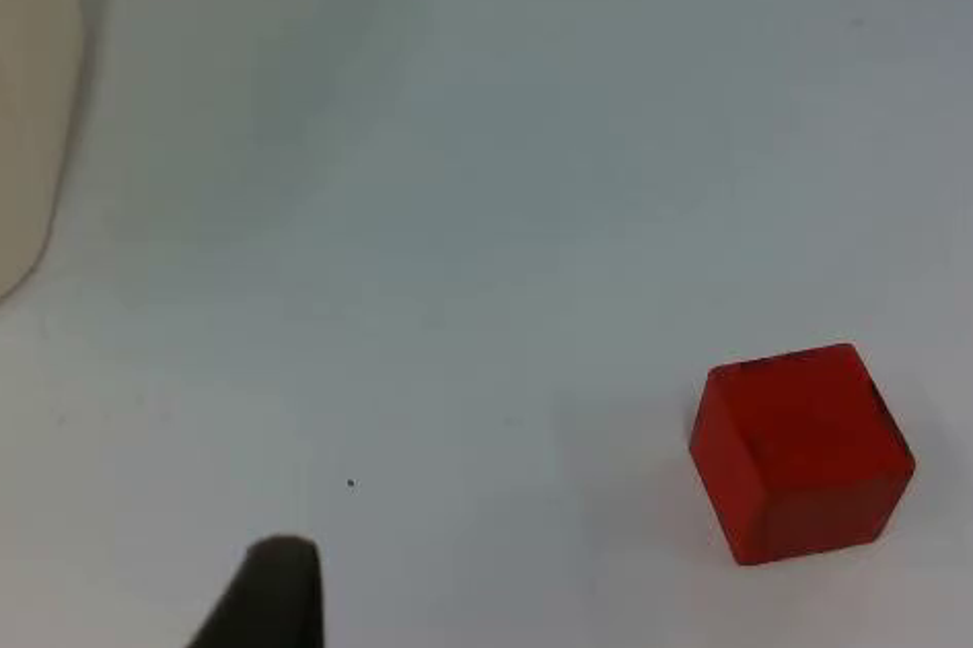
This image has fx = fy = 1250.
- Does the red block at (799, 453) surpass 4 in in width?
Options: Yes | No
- No
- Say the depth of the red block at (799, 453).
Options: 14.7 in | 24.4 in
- 14.7 in
